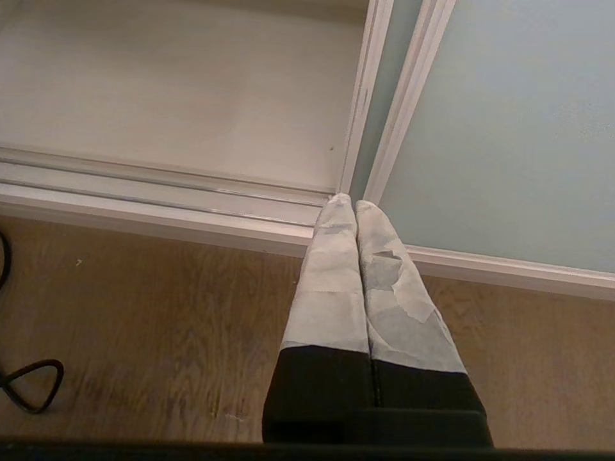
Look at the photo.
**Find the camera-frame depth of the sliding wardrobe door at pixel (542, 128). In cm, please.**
44.2 cm.

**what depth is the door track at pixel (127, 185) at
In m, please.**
0.744 m.

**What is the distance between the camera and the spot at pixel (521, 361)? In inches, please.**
27.5 in.

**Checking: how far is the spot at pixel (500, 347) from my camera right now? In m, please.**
0.708 m.

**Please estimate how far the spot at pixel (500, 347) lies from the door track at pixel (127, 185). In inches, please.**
28.3 in.

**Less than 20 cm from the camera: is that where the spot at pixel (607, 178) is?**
Nope.

